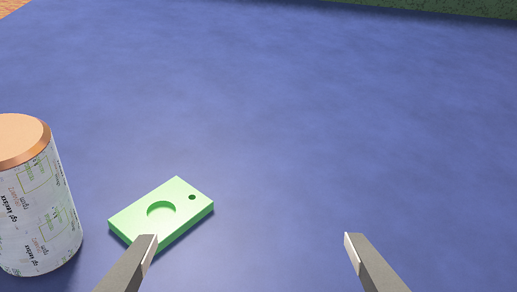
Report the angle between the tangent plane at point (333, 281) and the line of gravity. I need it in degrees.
90 degrees
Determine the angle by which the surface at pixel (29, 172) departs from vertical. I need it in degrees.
0 degrees
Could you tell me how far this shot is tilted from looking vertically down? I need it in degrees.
52 degrees
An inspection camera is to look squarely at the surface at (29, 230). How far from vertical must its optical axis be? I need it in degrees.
90 degrees
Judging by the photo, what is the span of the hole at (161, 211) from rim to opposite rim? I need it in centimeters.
3 centimeters
